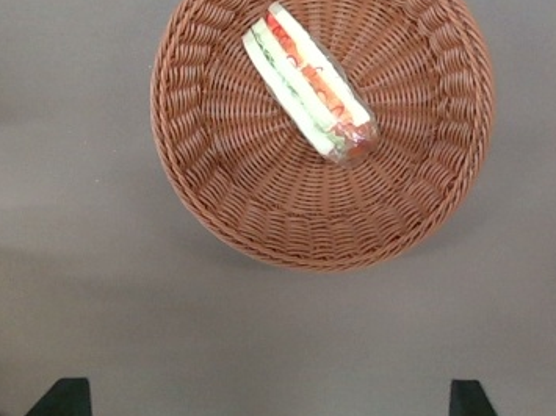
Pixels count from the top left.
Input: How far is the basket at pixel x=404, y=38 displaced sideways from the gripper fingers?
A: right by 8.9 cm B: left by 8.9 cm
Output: A: right by 8.9 cm
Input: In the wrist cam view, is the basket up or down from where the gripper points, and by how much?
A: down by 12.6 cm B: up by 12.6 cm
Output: B: up by 12.6 cm
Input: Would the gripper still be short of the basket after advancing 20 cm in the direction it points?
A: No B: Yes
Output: B: Yes
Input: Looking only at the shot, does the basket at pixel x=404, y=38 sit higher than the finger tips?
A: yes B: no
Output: A: yes
